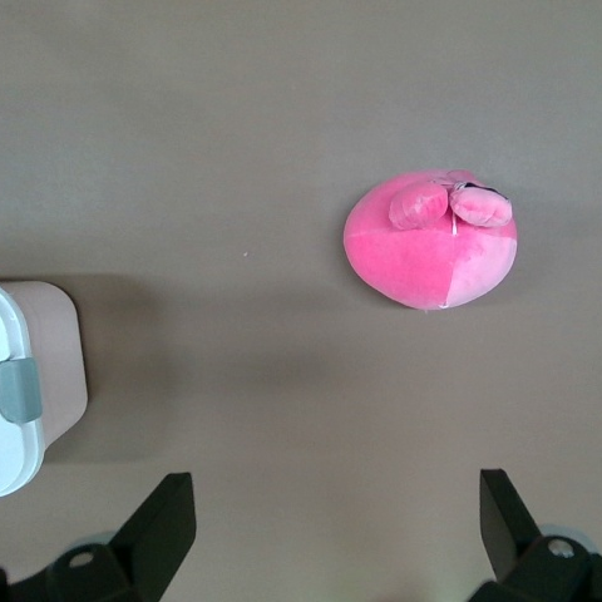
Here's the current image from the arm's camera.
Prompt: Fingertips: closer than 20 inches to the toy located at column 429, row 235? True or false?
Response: true

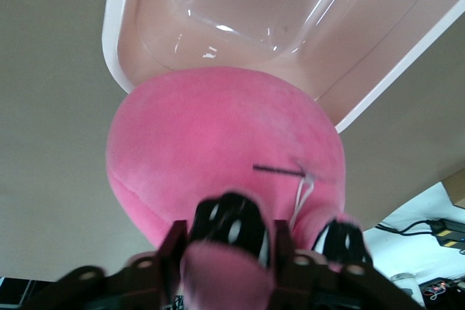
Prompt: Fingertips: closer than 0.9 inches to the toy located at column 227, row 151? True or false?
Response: false

